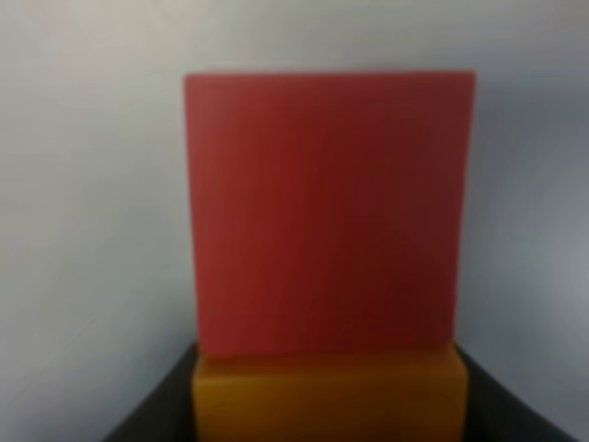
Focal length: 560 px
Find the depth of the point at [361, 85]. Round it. around 10cm
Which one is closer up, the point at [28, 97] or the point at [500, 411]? the point at [500, 411]
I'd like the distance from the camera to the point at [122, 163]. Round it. around 13cm
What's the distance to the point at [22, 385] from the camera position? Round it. around 15cm
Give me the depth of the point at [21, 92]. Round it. around 13cm
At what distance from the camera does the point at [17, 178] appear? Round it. around 13cm
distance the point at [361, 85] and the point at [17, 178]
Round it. around 9cm
